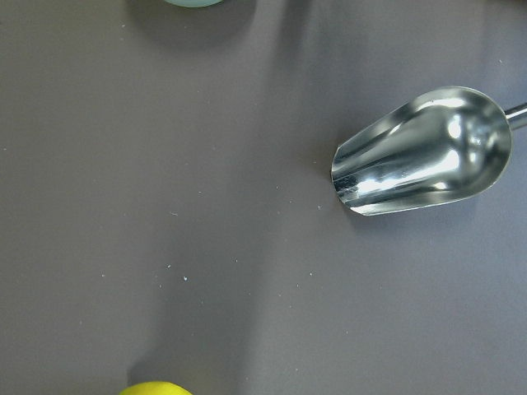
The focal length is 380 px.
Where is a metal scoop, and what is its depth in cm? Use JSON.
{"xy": [425, 151], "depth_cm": 32.3}
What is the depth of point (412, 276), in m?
0.35
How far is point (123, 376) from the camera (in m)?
0.35
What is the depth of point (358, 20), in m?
0.37
